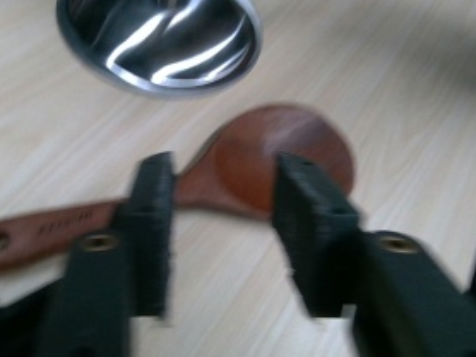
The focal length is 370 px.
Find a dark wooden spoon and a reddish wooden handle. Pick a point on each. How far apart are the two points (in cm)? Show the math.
Dark wooden spoon: at (225, 181), depth ≈ 19.9 cm
Reddish wooden handle: at (16, 241), depth ≈ 16.4 cm
Gap in the image plane ≈ 9.8 cm
Depth gap = 19.9 − 16.4 = 3.5 cm
Straight-line distance = √(gap in the image plane² + depth gap²) = √(9.8² + 3.5²) = 10.4 cm
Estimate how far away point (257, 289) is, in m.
0.189
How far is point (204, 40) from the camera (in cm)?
26.2
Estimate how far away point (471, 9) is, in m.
0.379
